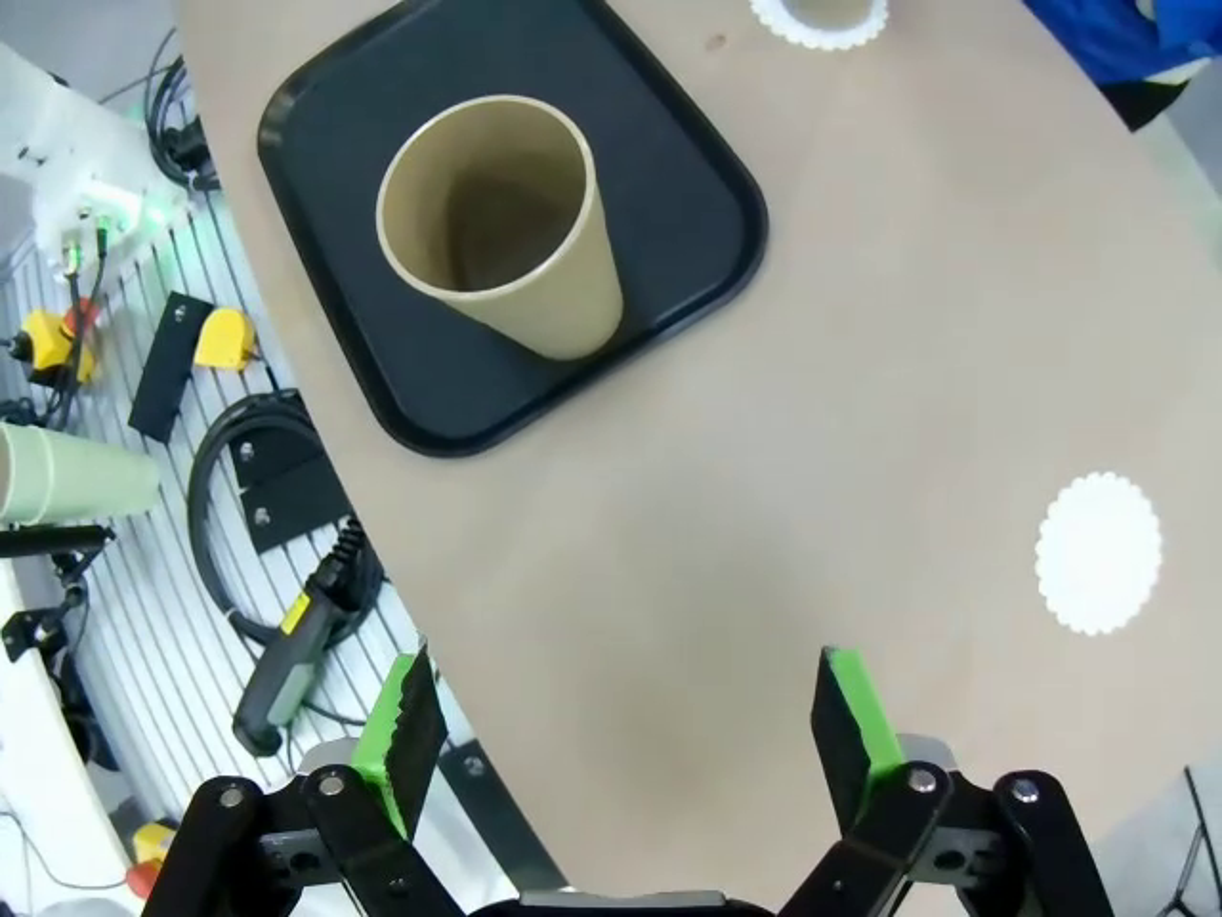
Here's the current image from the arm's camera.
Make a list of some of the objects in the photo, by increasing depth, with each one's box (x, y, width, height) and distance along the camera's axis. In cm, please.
1. beige cup: [376, 96, 246, 263], 32.7 cm
2. white scalloped paper coaster: [1035, 472, 128, 164], 34.8 cm
3. black tray: [258, 0, 510, 457], 38.8 cm
4. light green cup: [0, 424, 158, 99], 44.5 cm

